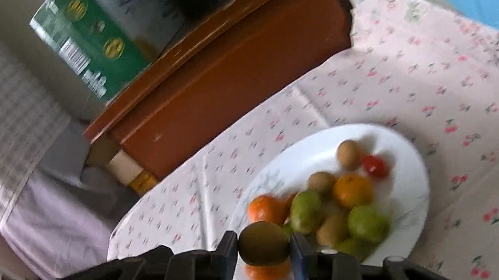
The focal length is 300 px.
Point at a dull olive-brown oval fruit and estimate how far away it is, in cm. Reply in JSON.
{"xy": [262, 242], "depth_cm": 13.2}
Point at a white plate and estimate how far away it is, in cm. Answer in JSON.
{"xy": [402, 194], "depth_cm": 22.4}
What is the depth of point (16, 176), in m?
0.508
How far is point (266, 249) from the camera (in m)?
0.131
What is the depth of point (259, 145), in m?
0.410
